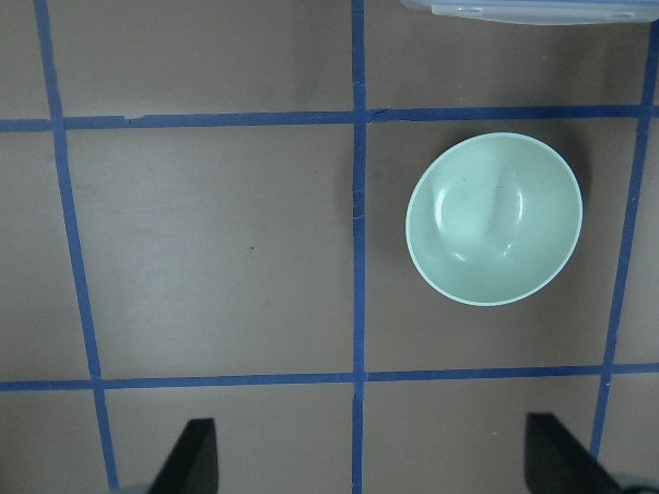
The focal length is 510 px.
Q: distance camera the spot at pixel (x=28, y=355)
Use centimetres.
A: about 47.0 cm
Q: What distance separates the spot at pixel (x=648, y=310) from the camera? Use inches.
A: about 18.5 in
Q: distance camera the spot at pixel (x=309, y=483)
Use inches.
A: about 20.3 in
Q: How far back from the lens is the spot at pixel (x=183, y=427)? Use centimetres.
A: about 49.4 cm
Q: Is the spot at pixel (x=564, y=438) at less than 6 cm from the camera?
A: no
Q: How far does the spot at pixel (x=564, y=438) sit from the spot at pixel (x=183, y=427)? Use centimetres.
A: about 43.8 cm
